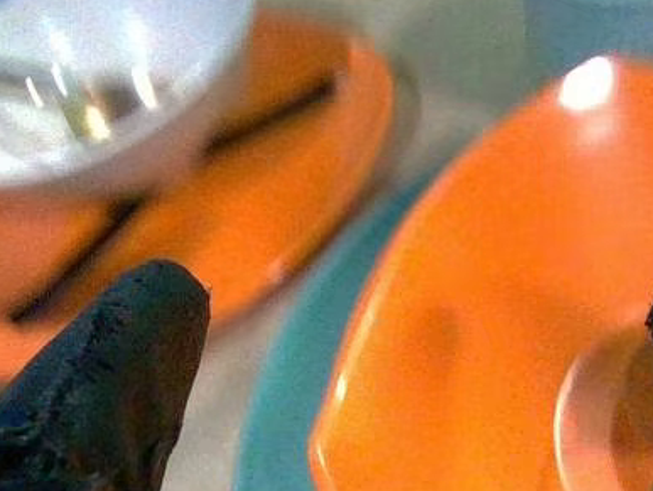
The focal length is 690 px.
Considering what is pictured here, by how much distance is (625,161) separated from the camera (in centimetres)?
18.7

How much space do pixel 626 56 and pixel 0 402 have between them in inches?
7.56

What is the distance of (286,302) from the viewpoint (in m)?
0.25

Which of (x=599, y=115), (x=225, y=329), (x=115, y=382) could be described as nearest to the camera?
(x=115, y=382)

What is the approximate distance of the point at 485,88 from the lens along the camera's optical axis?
0.29m

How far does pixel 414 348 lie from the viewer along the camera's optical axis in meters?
0.17

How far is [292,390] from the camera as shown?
0.20 metres

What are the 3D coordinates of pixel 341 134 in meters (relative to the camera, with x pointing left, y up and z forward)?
(-0.007, 0.046, 0.283)

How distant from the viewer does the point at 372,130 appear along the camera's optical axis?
26.8 centimetres

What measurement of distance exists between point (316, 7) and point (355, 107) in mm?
100

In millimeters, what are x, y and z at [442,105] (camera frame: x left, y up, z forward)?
(-50, 60, 290)

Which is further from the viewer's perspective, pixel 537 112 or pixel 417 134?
pixel 417 134

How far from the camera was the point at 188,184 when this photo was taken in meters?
0.30

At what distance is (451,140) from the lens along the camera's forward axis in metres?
0.28

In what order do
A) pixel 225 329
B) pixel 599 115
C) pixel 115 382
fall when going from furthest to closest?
pixel 225 329 → pixel 599 115 → pixel 115 382

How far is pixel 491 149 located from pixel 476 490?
0.09 meters

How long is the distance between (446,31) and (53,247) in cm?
20.5

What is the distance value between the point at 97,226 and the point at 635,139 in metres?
0.22

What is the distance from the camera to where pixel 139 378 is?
0.256 feet

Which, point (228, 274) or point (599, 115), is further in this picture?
point (228, 274)

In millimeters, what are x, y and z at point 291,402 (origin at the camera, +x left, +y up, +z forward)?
(10, -45, 197)

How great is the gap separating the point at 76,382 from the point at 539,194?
0.485 feet

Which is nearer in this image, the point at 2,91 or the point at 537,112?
the point at 537,112
